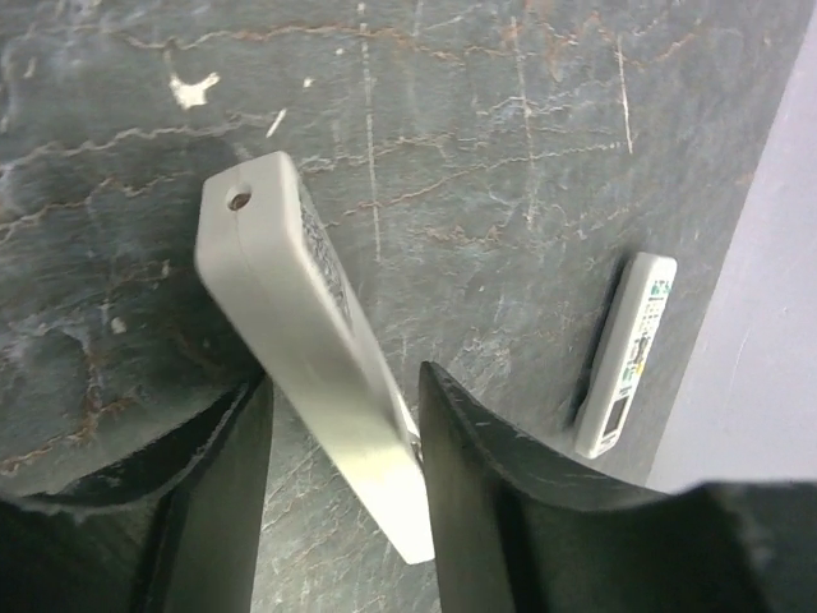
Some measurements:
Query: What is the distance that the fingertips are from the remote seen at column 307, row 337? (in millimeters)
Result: approx. 35 mm
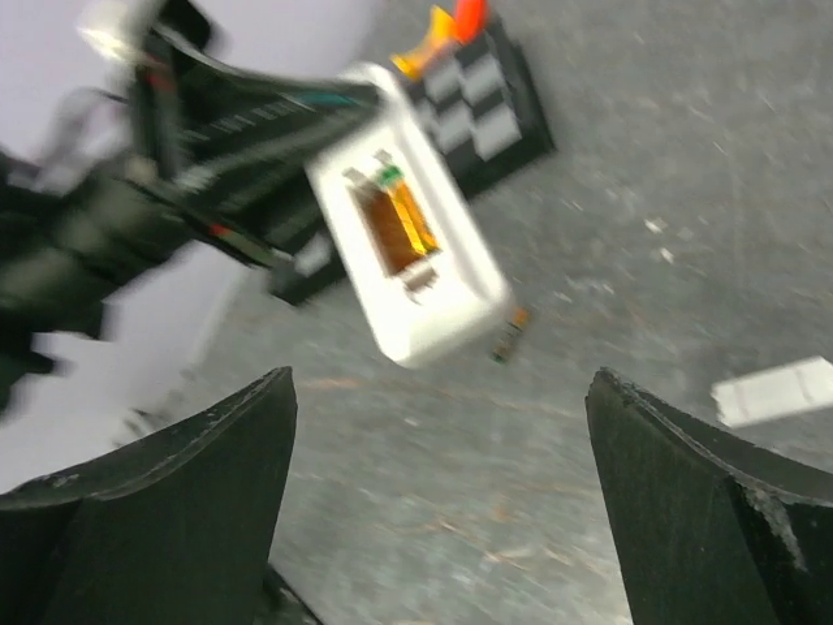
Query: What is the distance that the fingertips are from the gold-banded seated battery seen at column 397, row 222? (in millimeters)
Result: approx. 78 mm
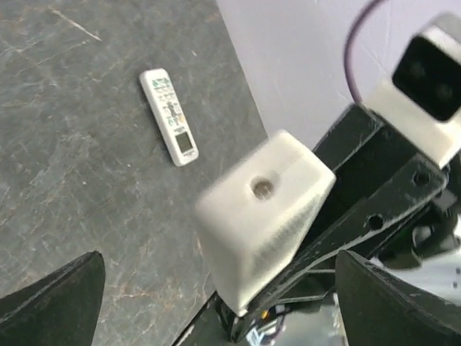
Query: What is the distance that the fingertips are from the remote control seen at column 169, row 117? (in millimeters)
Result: approx. 418 mm
